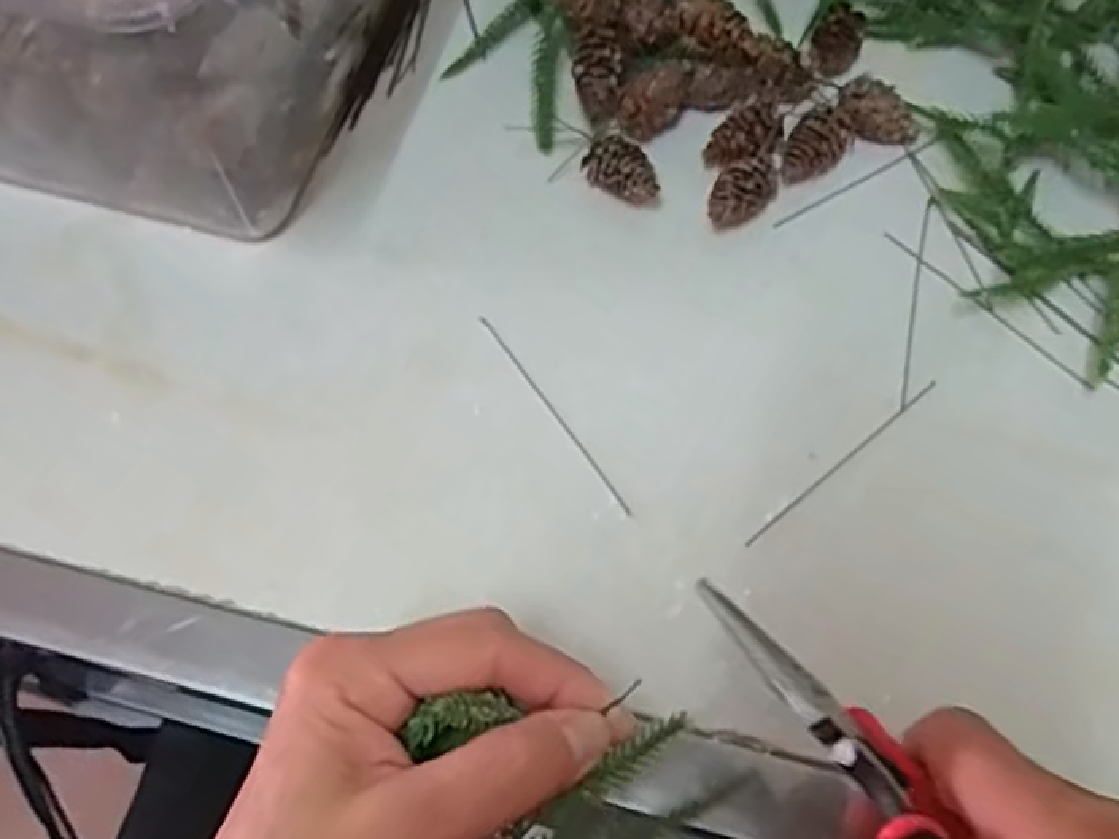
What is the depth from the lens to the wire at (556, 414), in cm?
38.3
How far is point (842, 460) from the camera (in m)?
0.37
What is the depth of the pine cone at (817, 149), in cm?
41.6
